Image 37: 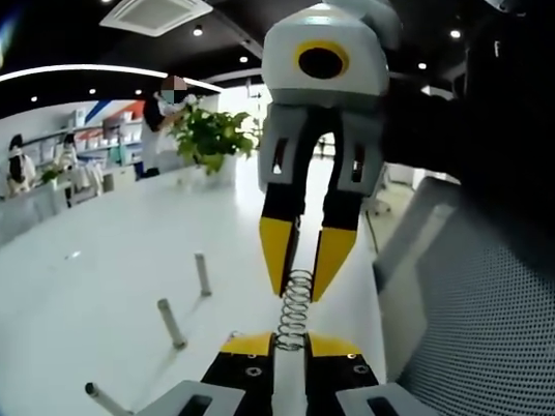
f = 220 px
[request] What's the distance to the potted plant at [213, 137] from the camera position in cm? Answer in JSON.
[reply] {"value_cm": 81.2}
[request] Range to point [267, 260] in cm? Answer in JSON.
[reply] {"value_cm": 12.6}
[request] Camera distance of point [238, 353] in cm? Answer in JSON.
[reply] {"value_cm": 7.4}
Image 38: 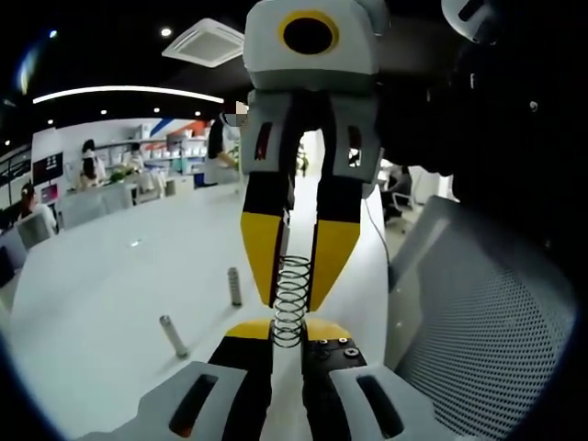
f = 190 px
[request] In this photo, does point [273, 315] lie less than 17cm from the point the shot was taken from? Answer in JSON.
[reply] {"value": false}
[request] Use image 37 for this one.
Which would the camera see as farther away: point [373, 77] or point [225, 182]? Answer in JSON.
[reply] {"value": "point [225, 182]"}
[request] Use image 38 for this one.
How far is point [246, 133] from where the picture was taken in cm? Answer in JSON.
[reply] {"value_cm": 10.2}
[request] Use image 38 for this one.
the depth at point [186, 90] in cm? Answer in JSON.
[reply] {"value_cm": 293.9}
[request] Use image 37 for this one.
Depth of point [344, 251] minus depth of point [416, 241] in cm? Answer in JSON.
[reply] {"value_cm": -13.8}
